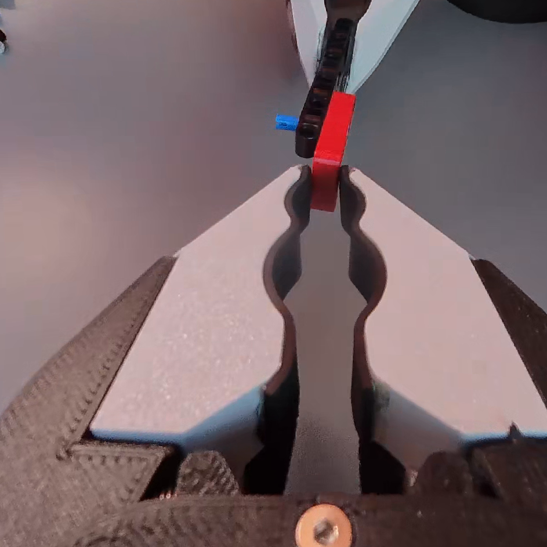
> Between point [8, 366] and the short red beam located at [331, 141], what's the distance? (in m) Round it. Answer in JSON.
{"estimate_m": 0.13}
> Is the short red beam located at [331, 141] less than 0.2m out from the lens? Answer in JSON.
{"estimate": true}
> Which is the more distant of point [258, 274] and point [98, 308]? Answer in JSON.
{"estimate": "point [98, 308]"}
